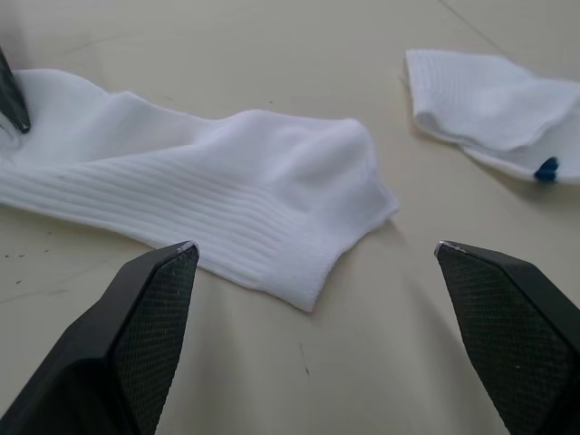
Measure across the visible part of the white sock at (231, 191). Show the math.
Actual size ≈ 15.9 cm
Edges: (20, 141), (377, 227)
Size in pixels = √((377 - 20)² + (227 - 141)²) = 367 px
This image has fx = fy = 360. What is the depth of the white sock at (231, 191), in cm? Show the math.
Distance from the camera = focal length × actual size / size in pixels = 360 × 15.9 / 367 = 15.6 cm
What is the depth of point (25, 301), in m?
0.116
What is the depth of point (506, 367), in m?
0.071
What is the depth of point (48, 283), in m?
0.119
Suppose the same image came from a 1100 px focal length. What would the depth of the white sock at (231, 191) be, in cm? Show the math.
Distance from the camera = focal length × actual size / size in pixels = 1100 × 15.9 / 367 = 47.7 cm
